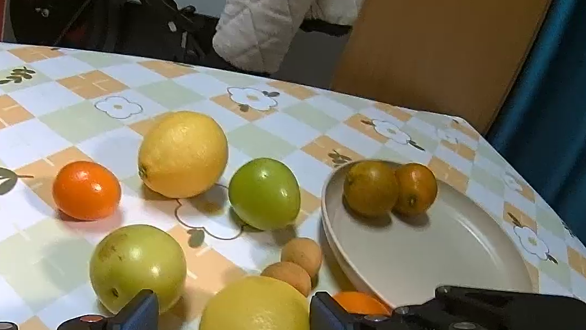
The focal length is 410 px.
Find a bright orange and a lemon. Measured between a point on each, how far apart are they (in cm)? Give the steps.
Bright orange: at (87, 191), depth ≈ 22.8 cm
Lemon: at (185, 152), depth ≈ 24.9 cm
Difference in the image plane ≈ 6.0 cm
Depth difference = 24.9 − 22.8 = 2.1 cm
Straight-line distance = √(difference in the image plane² + depth difference²) = √(6.0² + 2.1²) = 6.4 cm
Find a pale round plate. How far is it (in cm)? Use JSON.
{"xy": [398, 258], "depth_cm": 28.6}
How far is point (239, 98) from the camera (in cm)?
43.4
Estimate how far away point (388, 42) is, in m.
0.644
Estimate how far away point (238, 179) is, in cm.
26.1
